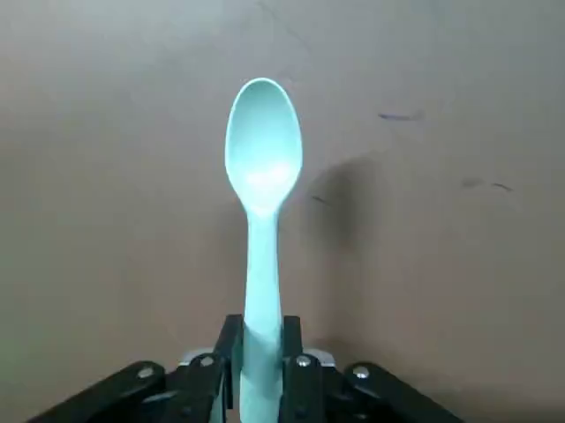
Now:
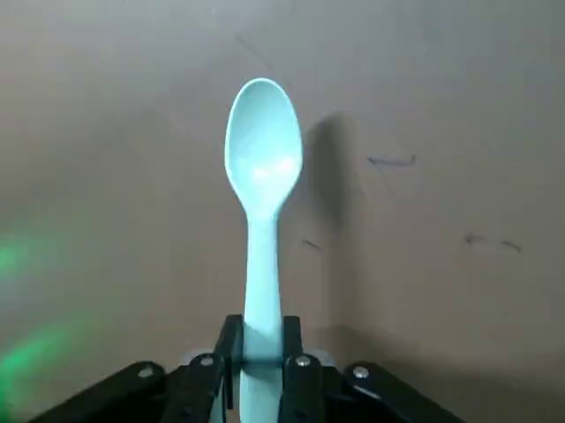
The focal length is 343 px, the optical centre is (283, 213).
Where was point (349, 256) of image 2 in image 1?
[357, 209]
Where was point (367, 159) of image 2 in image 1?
[378, 114]
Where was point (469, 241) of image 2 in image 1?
[468, 186]
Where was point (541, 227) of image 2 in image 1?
[528, 169]
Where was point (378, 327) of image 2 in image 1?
[383, 280]
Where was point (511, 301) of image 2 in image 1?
[506, 239]
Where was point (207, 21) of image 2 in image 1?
out of view
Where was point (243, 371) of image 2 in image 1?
moved
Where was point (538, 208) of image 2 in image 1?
[524, 152]
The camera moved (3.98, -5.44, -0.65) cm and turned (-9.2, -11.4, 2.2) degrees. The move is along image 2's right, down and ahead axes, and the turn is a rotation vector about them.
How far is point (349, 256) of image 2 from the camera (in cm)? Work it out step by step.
Same point in image 1: (357, 209)
Lens distortion: small
Corrected for the turn = (357, 209) rotated by (9.2, 11.4, -2.2) degrees = (433, 147)
Shift in y = 147 - 256 = -109 px
Pixels from centre = 147 - 213 = -66 px
Depth = (focal length * move down - pixels from centre * move ahead) / shift = (343 * (-5.44) - (-66) * (-0.65)) / (-109) = (-1865.92 - 42.9) / (-109) = -1908.82 / (-109) = 17.5 cm
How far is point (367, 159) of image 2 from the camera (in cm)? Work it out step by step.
Same point in image 1: (378, 114)
Lens distortion: small
Corrected for the turn = (378, 114) rotated by (9.2, 11.4, -2.2) degrees = (461, 34)
Shift in y = 34 - 159 = -125 px
Pixels from centre = 34 - 213 = -179 px
Depth = (focal length * move down - pixels from centre * move ahead) / shift = (343 * (-5.44) - (-179) * (-0.65)) / (-125) = (-1865.92 - 116.35) / (-125) = -1982.27 / (-125) = 15.9 cm
